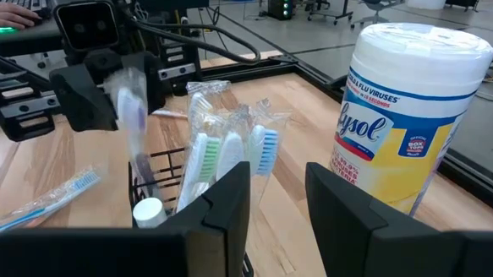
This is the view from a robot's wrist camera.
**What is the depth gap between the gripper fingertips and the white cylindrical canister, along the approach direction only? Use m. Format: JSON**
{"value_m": 0.118}

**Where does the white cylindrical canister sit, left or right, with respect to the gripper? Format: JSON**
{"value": "right"}

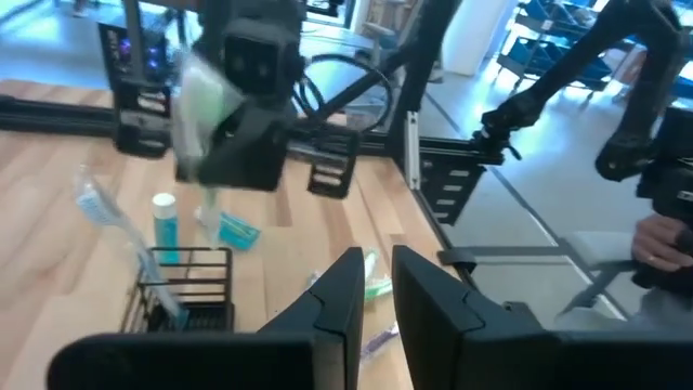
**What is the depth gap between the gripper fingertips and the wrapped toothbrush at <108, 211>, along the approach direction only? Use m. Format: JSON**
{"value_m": 0.118}

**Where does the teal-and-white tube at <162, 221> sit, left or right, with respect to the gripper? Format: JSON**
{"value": "left"}

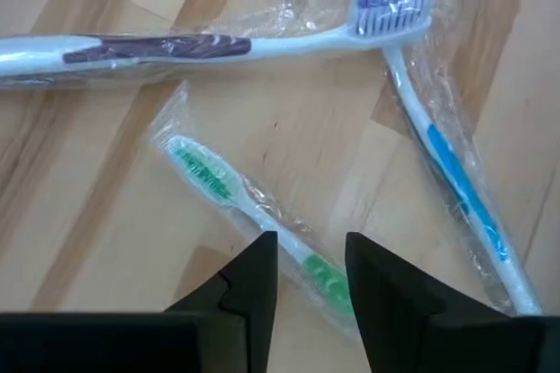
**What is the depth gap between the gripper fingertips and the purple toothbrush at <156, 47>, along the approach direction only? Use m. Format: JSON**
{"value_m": 0.032}

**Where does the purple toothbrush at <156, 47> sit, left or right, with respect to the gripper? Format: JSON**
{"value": "left"}

